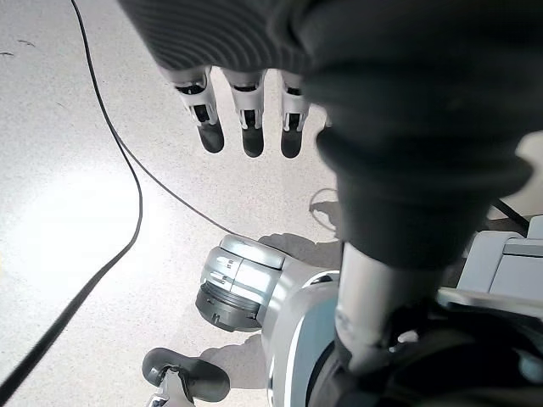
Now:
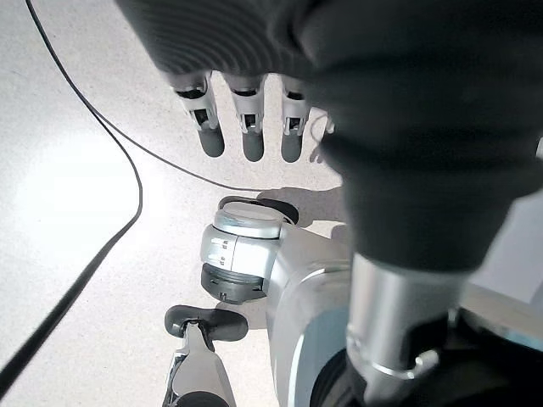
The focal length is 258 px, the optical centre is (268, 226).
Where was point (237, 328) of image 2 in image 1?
[219, 386]
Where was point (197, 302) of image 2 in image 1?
[180, 348]
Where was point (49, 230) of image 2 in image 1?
[49, 249]
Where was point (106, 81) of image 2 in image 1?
[139, 123]
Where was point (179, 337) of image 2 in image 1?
[155, 384]
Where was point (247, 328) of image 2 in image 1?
[228, 388]
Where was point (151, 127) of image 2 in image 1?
[171, 167]
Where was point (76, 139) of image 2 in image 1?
[100, 168]
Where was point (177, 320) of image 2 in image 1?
[157, 364]
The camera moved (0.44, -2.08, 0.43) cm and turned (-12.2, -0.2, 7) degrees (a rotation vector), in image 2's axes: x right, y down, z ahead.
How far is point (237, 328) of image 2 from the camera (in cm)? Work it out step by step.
Same point in image 1: (219, 386)
Lens distortion: small
Corrected for the turn = (219, 386) rotated by (12.2, 0.2, -7) degrees = (239, 322)
Parallax in y = 322 - 328 = -6 px, too small to triangulate
Depth by eye ~ 67.3 cm
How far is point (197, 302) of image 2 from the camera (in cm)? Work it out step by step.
Same point in image 1: (180, 348)
Lens distortion: small
Corrected for the turn = (180, 348) rotated by (12.2, 0.2, -7) degrees = (199, 295)
Parallax in y = 295 - 302 = -7 px, too small to triangulate
Depth by eye ~ 63.7 cm
